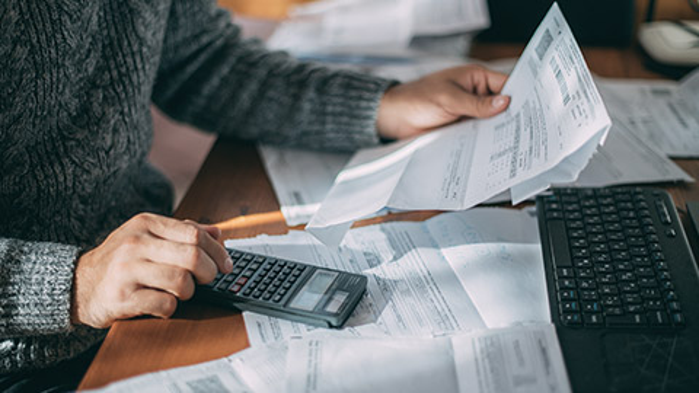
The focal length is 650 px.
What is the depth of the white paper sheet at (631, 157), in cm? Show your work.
Edge pixels: (572, 182), (692, 181)
Real size: about 15.8 cm
Size in the image = sqrt((692 - 572)^2 + (182 - 181)^2) = 120 px
Distance from the camera = focal length * real size / size in the image = 650 * 15.8 / 120 = 85.6 cm
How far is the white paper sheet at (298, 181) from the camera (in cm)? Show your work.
Edge pixels: (260, 156), (350, 157)
Real size: about 12.2 cm
Size in the image = sqrt((350 - 260)^2 + (157 - 156)^2) = 90 px
Distance from the camera = focal length * real size / size in the image = 650 * 12.2 / 90 = 88.1 cm
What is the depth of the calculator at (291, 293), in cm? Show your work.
Edge pixels: (196, 285), (350, 315)
Real size: about 14.9 cm
Size in the image = sqrt((350 - 196)^2 + (315 - 285)^2) = 157 px
Distance from the camera = focal length * real size / size in the image = 650 * 14.9 / 157 = 61.7 cm
